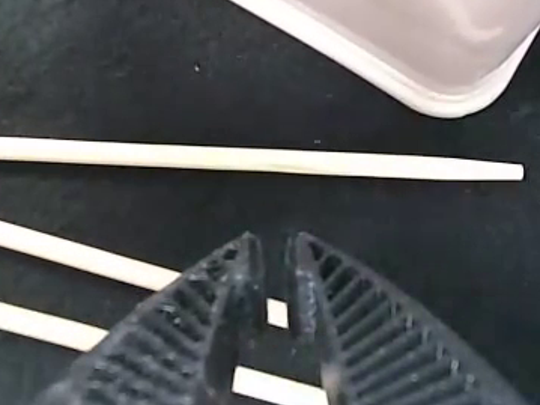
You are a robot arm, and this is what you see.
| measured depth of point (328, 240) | 167 mm |
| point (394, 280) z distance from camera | 164 mm |
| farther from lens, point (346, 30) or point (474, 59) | Point (346, 30) |
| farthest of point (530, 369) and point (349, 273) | Point (530, 369) |
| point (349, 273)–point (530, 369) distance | 66 mm |
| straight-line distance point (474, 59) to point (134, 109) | 85 mm |
